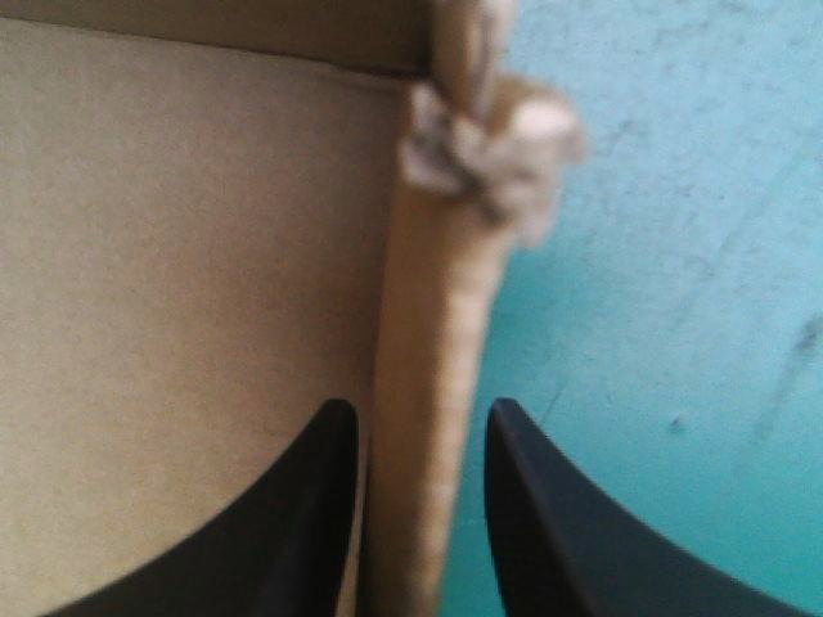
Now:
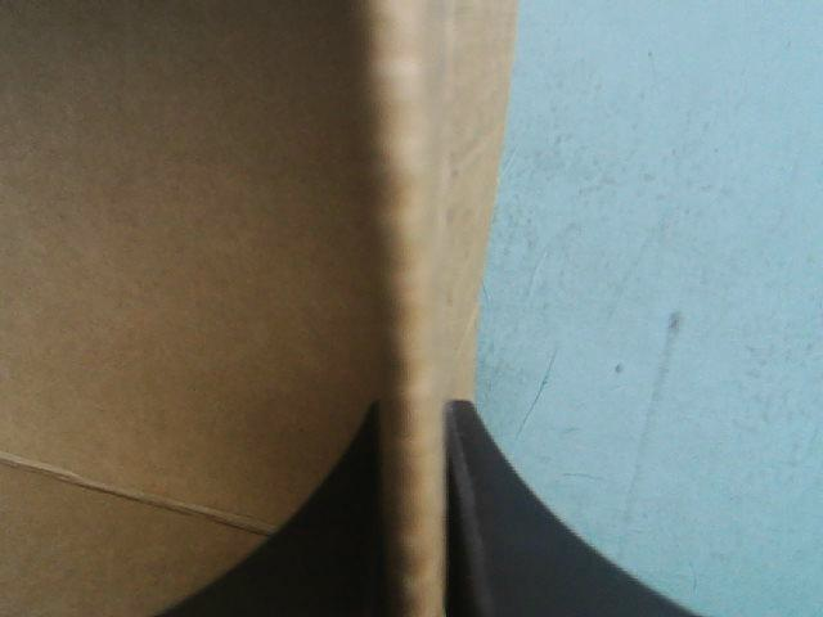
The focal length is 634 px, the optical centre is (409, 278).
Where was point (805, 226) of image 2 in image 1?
out of view
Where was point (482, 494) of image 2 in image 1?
on the gripper
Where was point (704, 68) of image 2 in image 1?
out of view
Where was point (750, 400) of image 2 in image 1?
out of view
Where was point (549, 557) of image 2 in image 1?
on the gripper
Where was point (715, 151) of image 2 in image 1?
out of view
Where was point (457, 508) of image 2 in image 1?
on the gripper
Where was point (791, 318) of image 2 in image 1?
out of view
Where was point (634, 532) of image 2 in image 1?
out of view
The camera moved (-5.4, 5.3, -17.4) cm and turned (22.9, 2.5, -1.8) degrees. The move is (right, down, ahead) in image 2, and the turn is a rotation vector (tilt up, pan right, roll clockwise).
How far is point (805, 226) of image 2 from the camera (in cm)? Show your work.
Match in image 1: out of view, so can't triangulate
Depth by eye ≈ 32.3 cm
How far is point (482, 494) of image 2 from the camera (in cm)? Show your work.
Match in image 1: it moves with the camera, so can't triangulate
Depth by eye ≈ 8.5 cm
